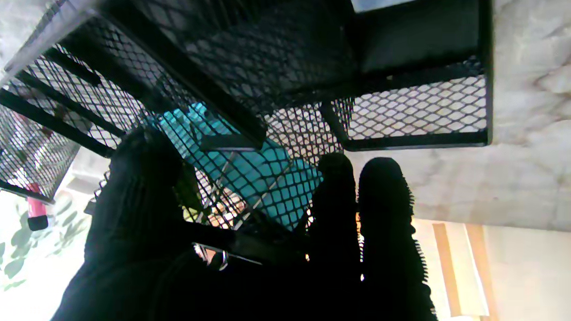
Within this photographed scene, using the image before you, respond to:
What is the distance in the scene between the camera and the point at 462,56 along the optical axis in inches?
4.69

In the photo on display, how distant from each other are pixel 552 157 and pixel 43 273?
0.99 meters

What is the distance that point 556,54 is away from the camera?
109 mm

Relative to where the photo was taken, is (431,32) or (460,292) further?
(460,292)

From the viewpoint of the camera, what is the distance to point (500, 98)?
5.31 inches

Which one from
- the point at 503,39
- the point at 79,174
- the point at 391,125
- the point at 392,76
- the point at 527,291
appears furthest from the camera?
the point at 79,174

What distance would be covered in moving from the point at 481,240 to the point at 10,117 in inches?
18.42

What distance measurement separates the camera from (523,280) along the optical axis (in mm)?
243

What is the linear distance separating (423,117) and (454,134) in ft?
0.19

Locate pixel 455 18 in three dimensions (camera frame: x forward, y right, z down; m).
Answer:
(0.106, 0.061, -0.051)

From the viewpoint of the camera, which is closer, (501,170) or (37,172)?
(501,170)

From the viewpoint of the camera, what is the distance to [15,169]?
0.24 meters

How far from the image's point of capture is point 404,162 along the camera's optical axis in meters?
0.21

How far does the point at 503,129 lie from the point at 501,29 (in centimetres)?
6.6

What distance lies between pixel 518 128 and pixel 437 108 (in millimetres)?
41

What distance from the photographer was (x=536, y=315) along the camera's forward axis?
0.739 feet

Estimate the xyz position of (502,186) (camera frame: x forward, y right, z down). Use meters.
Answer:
(0.207, 0.154, 0.019)

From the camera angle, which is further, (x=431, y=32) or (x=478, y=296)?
(x=478, y=296)

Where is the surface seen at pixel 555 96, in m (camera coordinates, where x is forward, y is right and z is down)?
(0.126, 0.115, -0.027)

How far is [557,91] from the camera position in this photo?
0.405 feet

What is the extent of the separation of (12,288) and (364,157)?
999 millimetres

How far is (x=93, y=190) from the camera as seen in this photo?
2.702 feet

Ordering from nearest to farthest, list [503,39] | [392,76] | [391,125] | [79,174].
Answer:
[503,39], [392,76], [391,125], [79,174]
